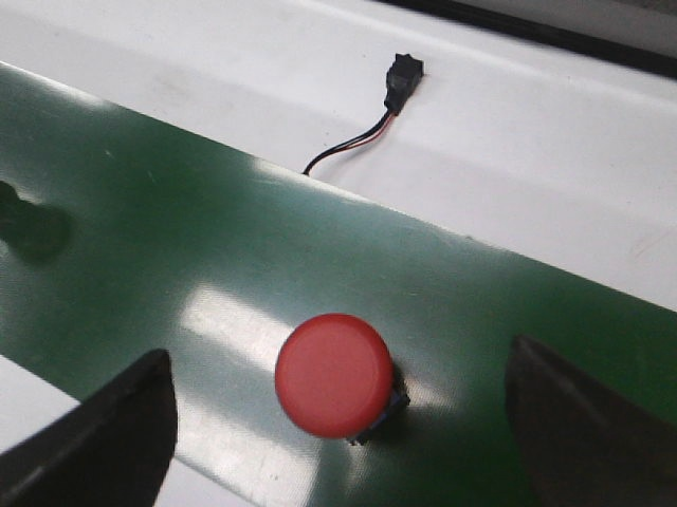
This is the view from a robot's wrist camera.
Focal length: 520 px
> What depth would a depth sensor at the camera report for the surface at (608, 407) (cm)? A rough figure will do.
8
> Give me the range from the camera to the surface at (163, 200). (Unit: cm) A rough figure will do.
28
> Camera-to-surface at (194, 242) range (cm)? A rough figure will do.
27
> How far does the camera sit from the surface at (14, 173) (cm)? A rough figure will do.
30
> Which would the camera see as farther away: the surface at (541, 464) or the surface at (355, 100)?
surface at (355, 100)
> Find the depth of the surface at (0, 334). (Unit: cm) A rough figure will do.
26
